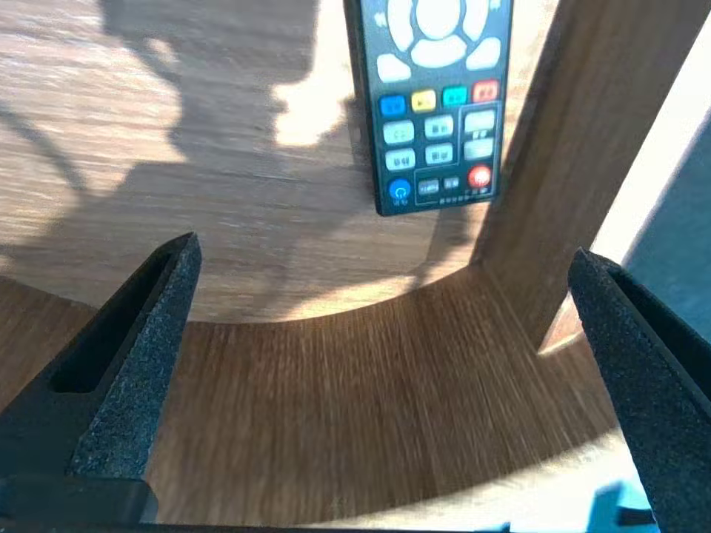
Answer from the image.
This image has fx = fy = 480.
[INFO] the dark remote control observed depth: 0.174 m
